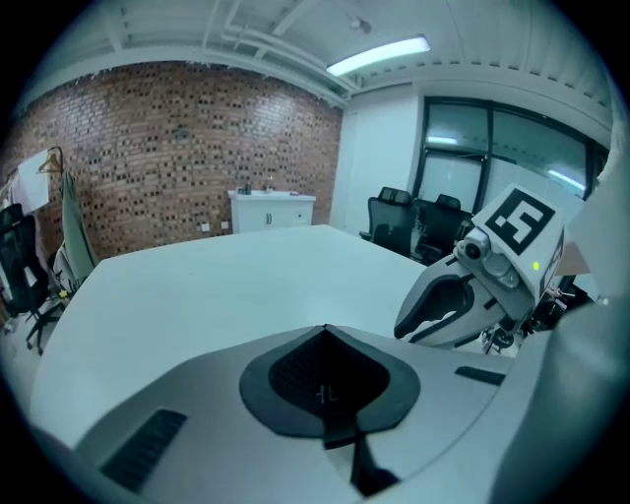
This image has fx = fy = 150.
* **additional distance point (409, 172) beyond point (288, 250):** 1.3 meters
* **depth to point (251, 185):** 1.7 meters
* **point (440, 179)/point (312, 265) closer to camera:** point (312, 265)
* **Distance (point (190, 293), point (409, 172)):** 2.3 meters
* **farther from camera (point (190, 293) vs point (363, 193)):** point (363, 193)
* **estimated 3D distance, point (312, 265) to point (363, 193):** 2.3 meters
